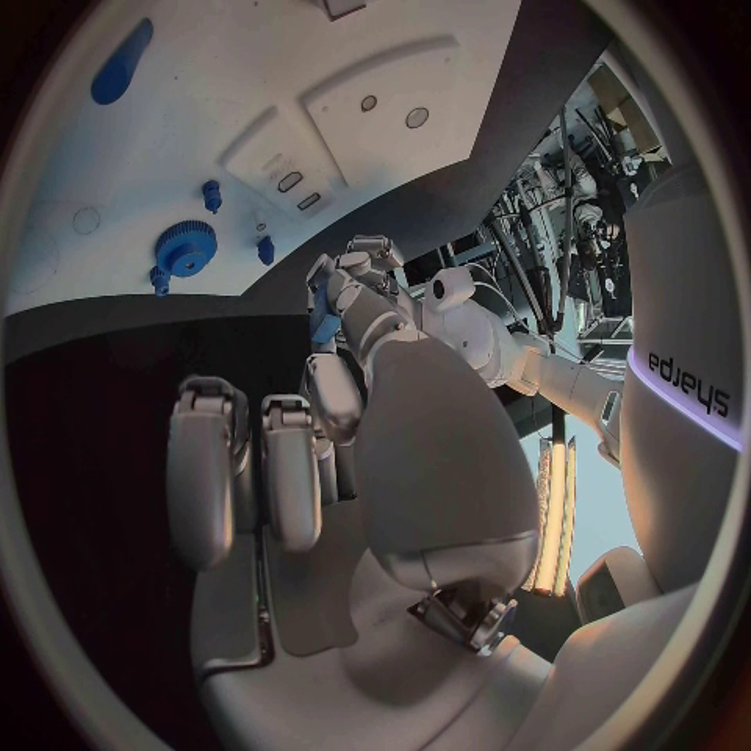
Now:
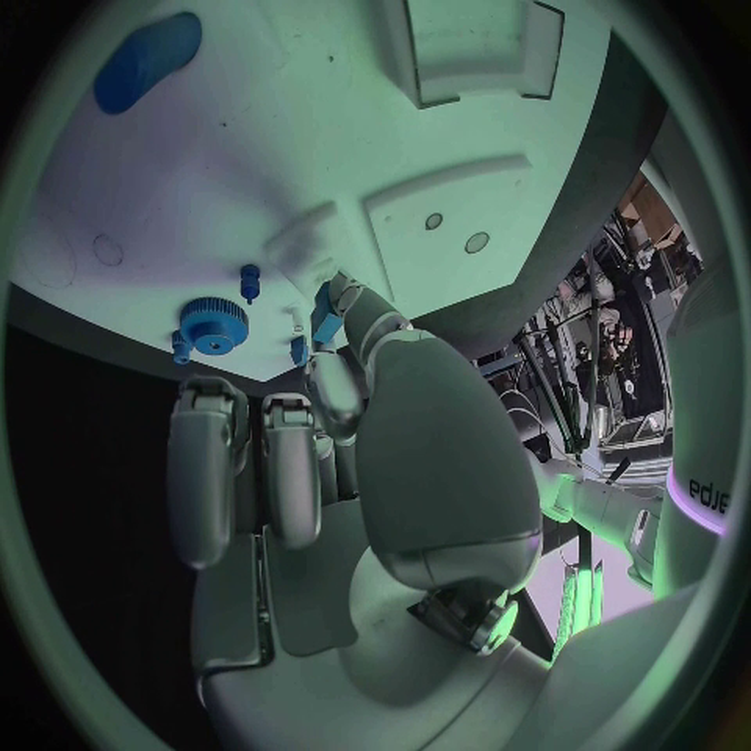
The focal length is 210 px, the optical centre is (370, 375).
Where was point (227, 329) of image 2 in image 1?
[198, 246]
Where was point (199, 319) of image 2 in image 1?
[172, 247]
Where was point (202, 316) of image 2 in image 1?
[175, 242]
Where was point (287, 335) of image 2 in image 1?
[252, 238]
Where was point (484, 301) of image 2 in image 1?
[441, 178]
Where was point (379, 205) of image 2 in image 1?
[315, 99]
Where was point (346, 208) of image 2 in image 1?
[286, 109]
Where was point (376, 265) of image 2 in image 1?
[322, 152]
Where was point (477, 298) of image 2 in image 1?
[434, 174]
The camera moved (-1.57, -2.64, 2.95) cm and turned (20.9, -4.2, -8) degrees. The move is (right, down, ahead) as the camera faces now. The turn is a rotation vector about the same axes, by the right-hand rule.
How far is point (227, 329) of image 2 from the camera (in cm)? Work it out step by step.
Same point in image 1: (198, 246)
Lens distortion: too large to triangulate
Depth ≈ 15.2 cm
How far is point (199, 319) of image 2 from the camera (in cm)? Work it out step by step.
Same point in image 1: (172, 247)
Lens distortion: too large to triangulate
Depth ≈ 13.3 cm
